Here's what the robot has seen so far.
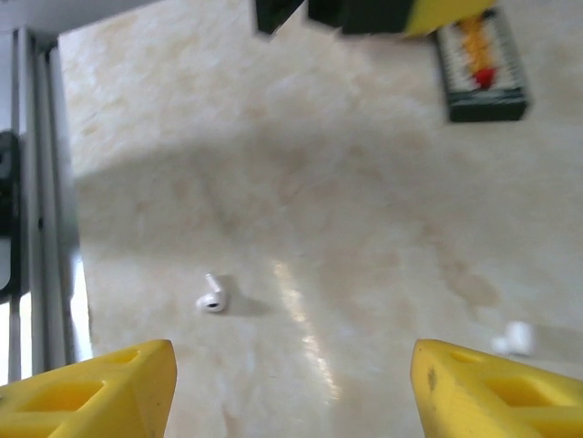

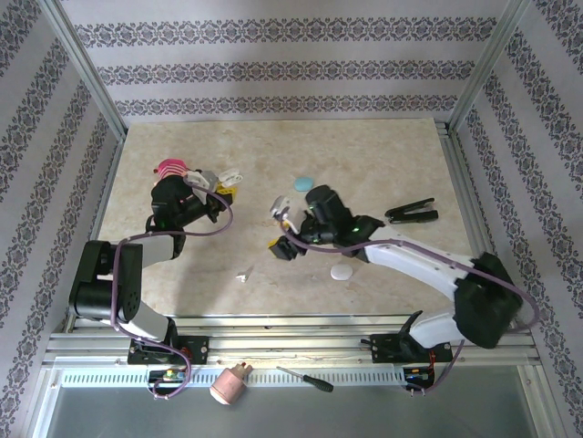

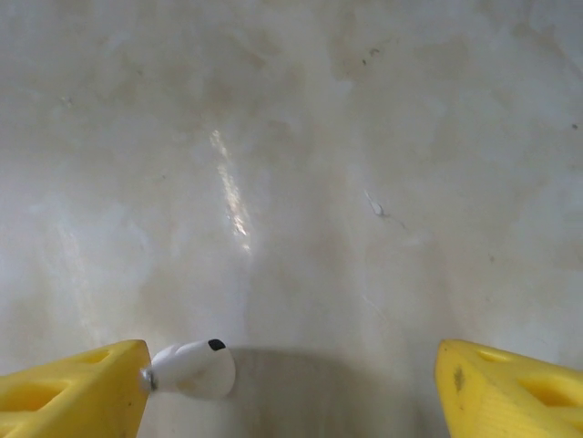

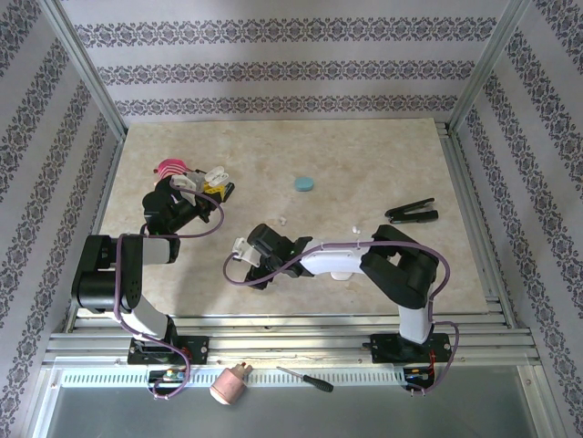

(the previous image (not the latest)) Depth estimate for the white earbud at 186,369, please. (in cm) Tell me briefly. I'd estimate 9.8 centimetres.
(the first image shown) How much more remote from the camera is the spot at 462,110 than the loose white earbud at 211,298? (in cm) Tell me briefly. Roughly 5.5 centimetres.
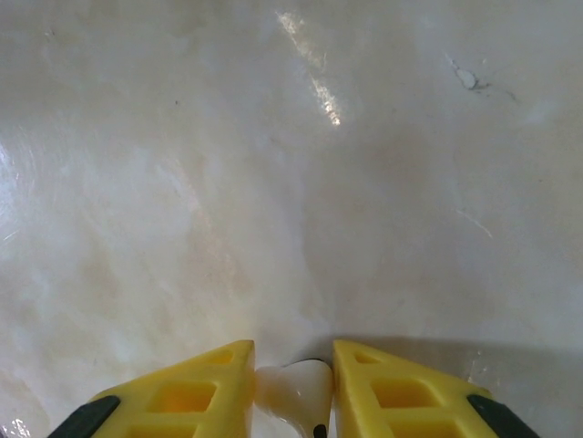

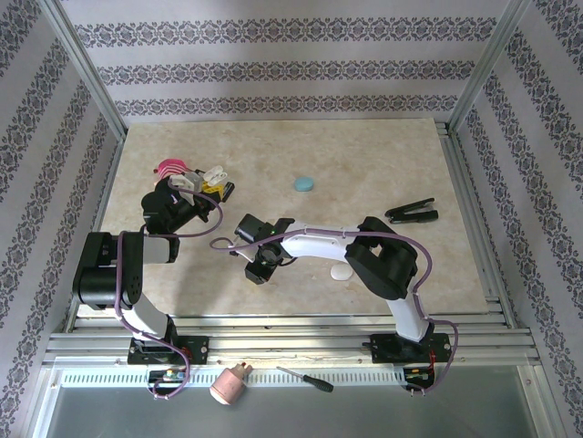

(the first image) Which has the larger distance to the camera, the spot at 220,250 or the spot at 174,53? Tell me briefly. It's the spot at 174,53.
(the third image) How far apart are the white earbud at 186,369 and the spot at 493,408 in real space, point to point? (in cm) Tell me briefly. They're about 7.4 centimetres apart.
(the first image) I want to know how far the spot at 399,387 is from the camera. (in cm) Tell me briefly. Close to 23.3 centimetres.
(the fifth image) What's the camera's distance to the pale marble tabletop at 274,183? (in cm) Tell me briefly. Somewhere near 9.1 centimetres.
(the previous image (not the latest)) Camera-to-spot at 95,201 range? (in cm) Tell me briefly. The spot at 95,201 sits about 10.1 centimetres away.
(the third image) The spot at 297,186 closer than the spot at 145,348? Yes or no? no
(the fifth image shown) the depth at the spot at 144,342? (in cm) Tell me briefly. Looks like 10.5 centimetres.
